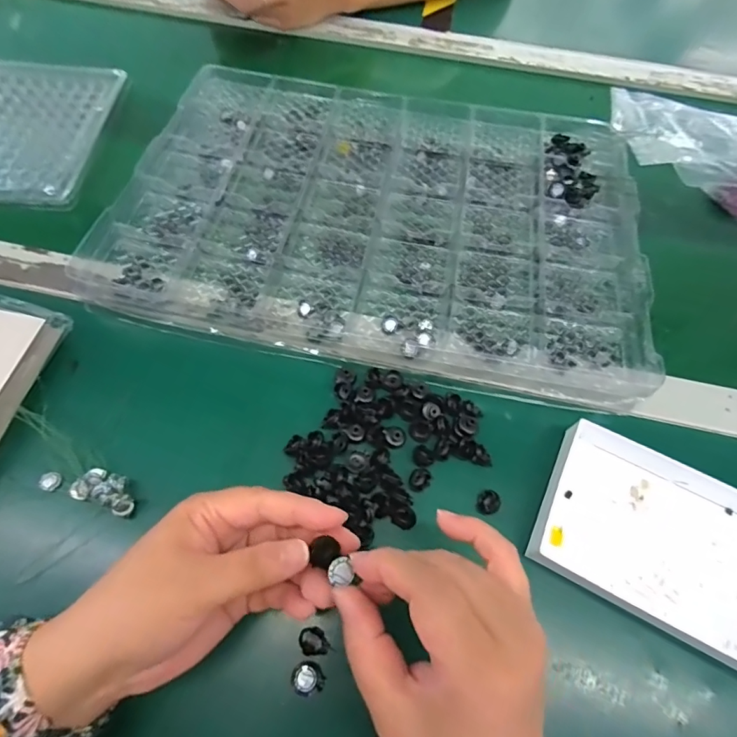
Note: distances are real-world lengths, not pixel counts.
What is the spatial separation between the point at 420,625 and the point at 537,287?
0.29m

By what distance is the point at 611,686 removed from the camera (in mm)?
276

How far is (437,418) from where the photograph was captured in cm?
33.5

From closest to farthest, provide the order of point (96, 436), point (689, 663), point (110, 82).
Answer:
1. point (689, 663)
2. point (96, 436)
3. point (110, 82)

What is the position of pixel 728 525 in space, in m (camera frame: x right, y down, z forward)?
(0.244, 0.106, 0.317)

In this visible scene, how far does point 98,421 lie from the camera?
1.087 feet

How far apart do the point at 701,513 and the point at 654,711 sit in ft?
0.41

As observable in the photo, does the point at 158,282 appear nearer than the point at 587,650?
No

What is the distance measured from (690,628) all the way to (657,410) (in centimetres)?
14.7

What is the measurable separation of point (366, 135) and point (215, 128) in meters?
0.16

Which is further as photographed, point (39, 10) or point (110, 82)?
point (39, 10)

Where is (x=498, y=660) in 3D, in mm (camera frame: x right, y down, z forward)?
(47, 107, 171)

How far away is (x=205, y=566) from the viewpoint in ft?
0.69

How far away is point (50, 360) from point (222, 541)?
22.0cm

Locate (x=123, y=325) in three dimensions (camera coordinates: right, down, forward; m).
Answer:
(-0.205, -0.036, 0.378)

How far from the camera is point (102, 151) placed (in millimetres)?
470

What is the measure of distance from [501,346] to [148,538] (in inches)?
10.54

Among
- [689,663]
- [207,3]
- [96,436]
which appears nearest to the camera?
[689,663]

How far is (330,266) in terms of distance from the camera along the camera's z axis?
38.1cm

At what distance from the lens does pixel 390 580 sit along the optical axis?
0.633 ft

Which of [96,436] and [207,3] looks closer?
[96,436]

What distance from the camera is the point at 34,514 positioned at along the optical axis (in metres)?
0.31

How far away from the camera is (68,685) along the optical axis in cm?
19.8
